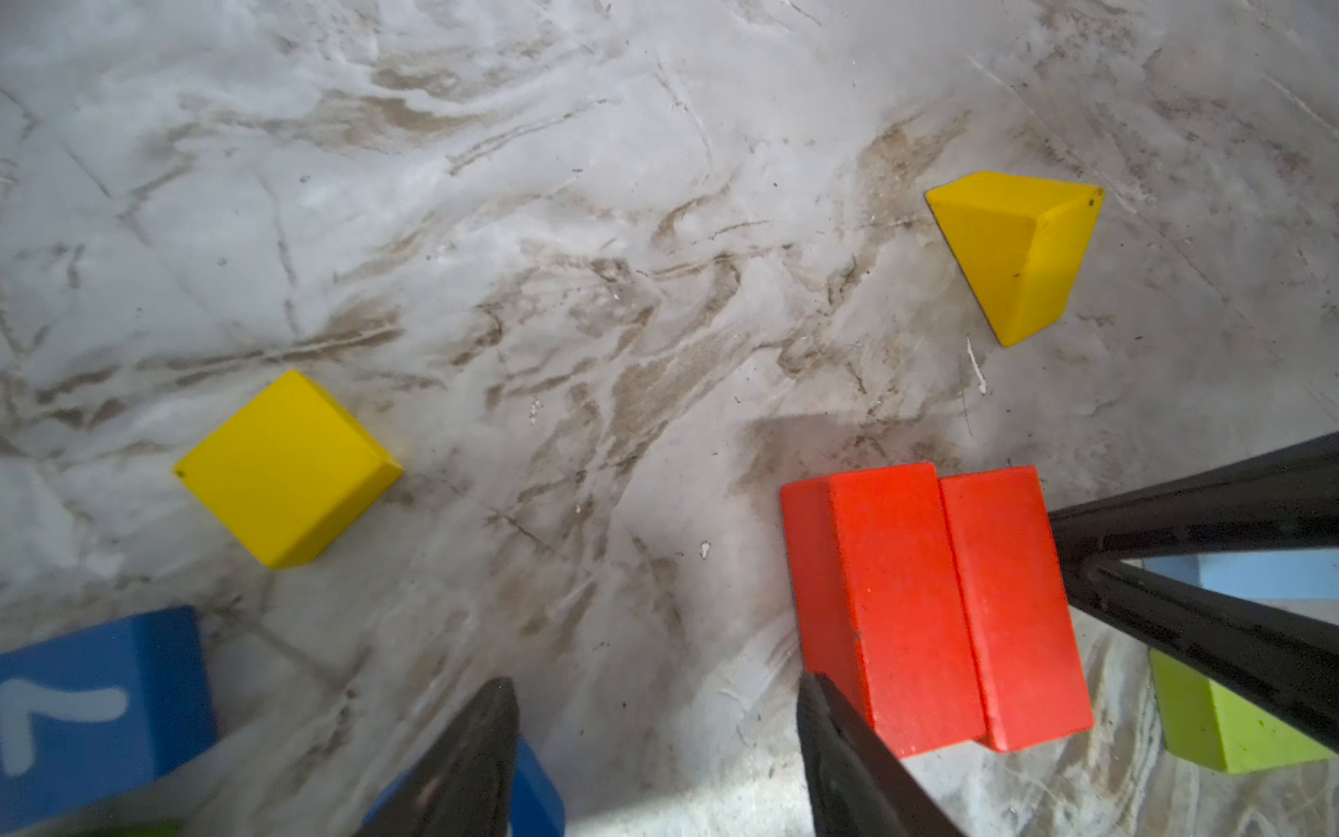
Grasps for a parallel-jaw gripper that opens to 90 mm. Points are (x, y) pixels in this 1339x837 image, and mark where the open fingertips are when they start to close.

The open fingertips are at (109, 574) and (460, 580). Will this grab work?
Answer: No

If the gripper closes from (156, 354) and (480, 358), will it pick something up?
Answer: No

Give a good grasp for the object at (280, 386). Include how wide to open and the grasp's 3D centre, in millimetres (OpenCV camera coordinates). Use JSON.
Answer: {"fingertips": [[230, 391], [389, 552]], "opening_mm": 53, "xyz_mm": [-85, 7, 114]}

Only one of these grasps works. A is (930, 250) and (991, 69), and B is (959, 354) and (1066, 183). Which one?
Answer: B

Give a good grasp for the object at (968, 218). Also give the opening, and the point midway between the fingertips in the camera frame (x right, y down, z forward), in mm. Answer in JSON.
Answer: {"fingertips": [[963, 343], [1041, 162]], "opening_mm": 79, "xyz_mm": [117, -62, 161]}

